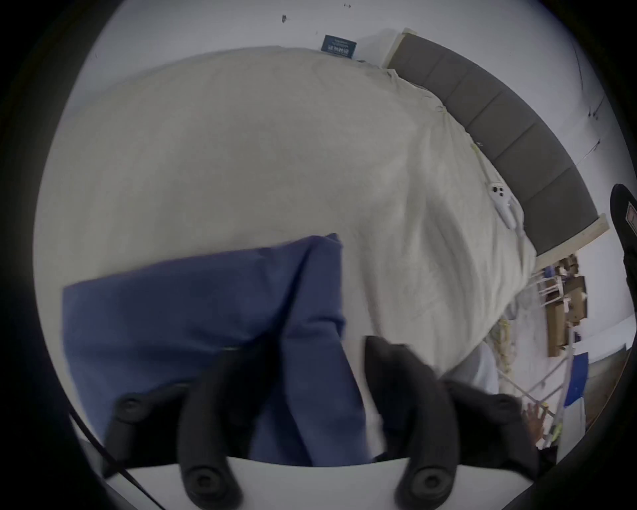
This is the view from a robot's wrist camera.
The camera depth at the surface at (477, 225) is 10 in.
The camera sees the surface at (334, 208) at a depth of 7 in.
Of the surface at (451, 243) and the surface at (272, 145), nearest the camera position is the surface at (272, 145).
The distance between the camera and the surface at (211, 259) comes out to 5 in.
Measured from the camera, the surface at (249, 180) is 6 in away.
The z-distance from the camera to the surface at (470, 358) is 7 in.
